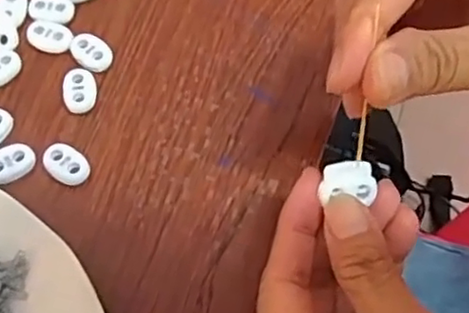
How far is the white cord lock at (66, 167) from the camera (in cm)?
29.0
